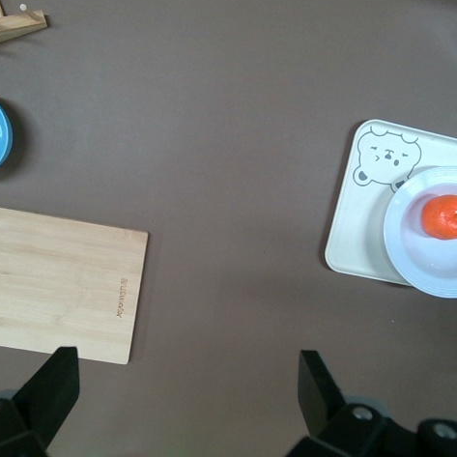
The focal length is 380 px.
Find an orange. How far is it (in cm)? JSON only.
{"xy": [446, 216], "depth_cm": 59.7}
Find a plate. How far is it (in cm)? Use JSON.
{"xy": [455, 273], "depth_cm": 67.4}
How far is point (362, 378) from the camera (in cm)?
69.9
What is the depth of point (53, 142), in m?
0.61
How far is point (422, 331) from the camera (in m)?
0.69
